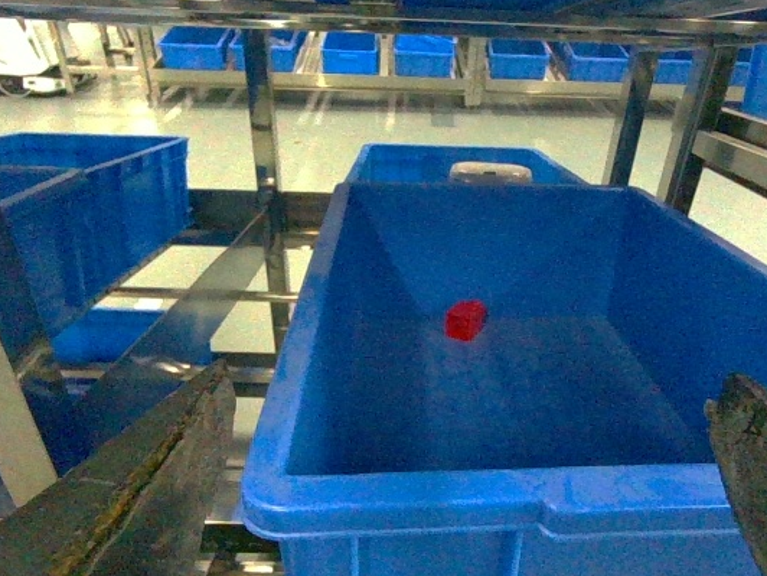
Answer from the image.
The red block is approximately 5.1 cm in width.
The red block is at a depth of 66.3 cm.
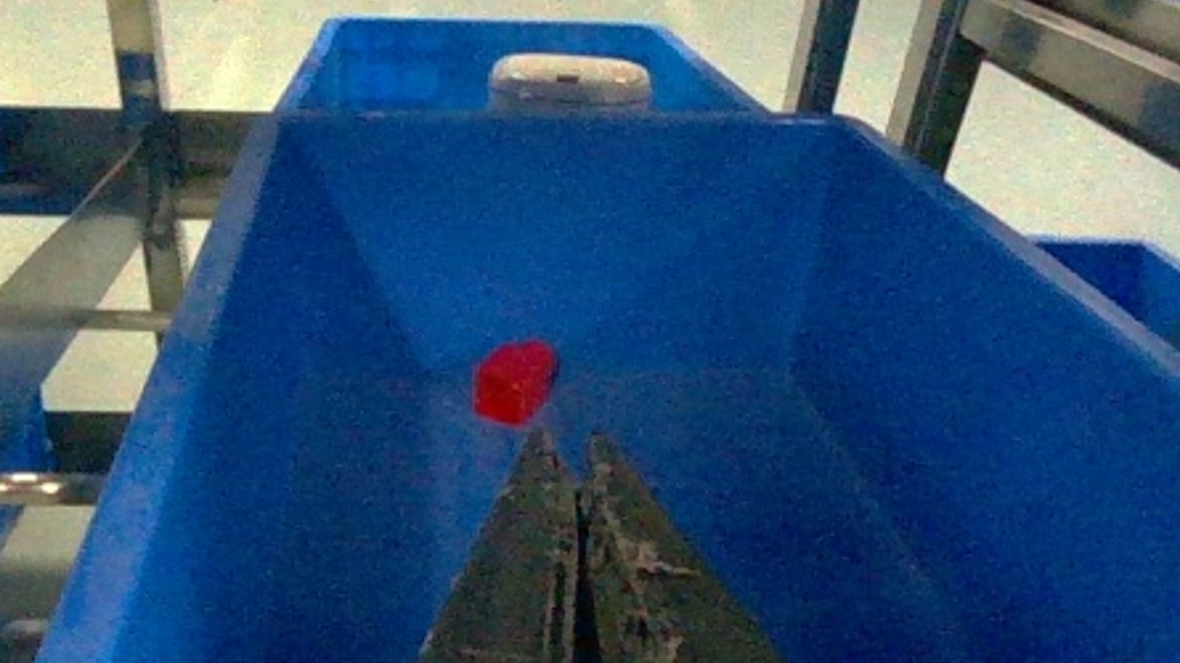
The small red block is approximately 4.4 cm in width.
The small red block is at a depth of 61.7 cm.
